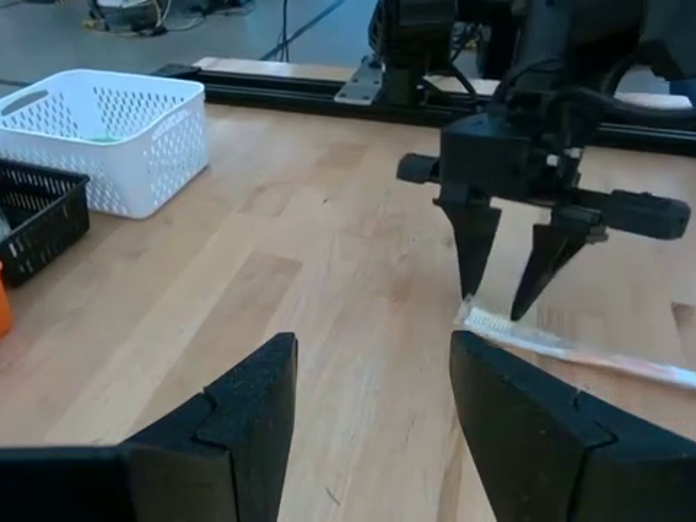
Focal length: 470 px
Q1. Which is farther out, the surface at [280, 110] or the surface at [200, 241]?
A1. the surface at [280, 110]

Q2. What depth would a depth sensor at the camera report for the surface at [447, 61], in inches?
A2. about 23.0 in

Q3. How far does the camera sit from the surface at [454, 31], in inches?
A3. about 22.1 in

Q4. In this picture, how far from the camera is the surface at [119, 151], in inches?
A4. about 15.4 in

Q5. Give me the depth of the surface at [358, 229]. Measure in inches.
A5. about 16.9 in

